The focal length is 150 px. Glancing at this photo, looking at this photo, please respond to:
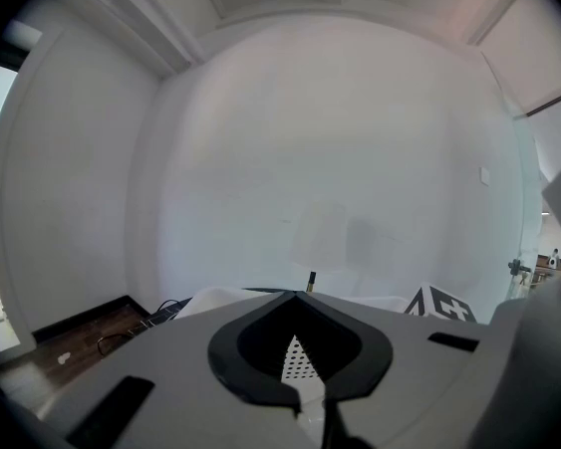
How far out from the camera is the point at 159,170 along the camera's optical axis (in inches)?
30.30

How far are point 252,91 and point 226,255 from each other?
2.741 feet

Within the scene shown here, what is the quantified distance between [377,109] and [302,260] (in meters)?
0.758

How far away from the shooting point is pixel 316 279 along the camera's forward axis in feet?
2.001

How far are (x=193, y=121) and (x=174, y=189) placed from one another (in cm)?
40.0

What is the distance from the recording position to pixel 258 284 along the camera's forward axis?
66.7cm

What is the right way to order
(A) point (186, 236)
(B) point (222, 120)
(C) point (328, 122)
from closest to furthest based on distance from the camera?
(C) point (328, 122), (B) point (222, 120), (A) point (186, 236)

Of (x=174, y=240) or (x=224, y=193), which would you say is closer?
(x=224, y=193)

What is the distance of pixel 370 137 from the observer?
20.02 inches

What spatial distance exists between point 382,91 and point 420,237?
70.8 cm

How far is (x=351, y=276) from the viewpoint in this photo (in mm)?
574

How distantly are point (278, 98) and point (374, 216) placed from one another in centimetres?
69.5

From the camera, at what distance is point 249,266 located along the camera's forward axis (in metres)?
0.671

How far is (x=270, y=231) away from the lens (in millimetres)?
636

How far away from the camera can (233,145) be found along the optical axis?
64.7 cm

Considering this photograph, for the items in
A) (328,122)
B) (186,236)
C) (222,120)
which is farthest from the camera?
(186,236)

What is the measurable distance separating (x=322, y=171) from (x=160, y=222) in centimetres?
93.8

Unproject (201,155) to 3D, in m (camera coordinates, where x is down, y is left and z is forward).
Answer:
(-0.348, 0.411, 0.692)

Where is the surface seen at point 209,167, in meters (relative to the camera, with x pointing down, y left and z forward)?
(-0.276, 0.353, 0.684)

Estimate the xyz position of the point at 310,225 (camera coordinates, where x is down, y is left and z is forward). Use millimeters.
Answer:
(5, -120, 597)

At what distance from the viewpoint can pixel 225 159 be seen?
661 mm

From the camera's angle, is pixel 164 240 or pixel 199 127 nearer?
pixel 199 127

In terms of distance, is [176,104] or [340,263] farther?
[176,104]
